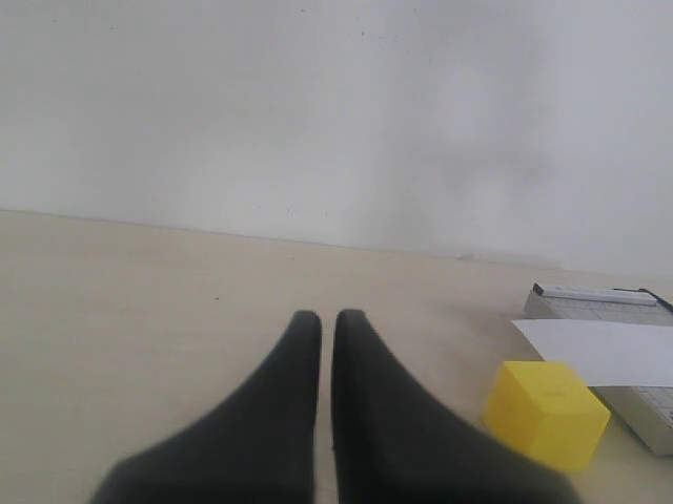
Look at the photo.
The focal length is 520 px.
[request] Tell me how far it is between the surface at (89, 345) and the cube @ (546, 413). Measure in centimeters. Return JSON.
[reply] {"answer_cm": 37.3}
[request] which of the cube @ (546, 413) and the paper @ (610, 352) does the camera see from farther away
Return JSON.
[reply] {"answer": "paper"}
[request] what is distance of the surface at (401, 429) to the camera
Measure in centimeters. Return JSON.
[reply] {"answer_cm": 6.8}
[request] The surface at (184, 212) and the surface at (273, 439): which one is nearer to the camera? Return JSON.
[reply] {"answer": "surface at (273, 439)"}
[request] i need the depth for the surface at (461, 177)
Measure in centimeters. Return JSON.
[reply] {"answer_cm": 72.1}
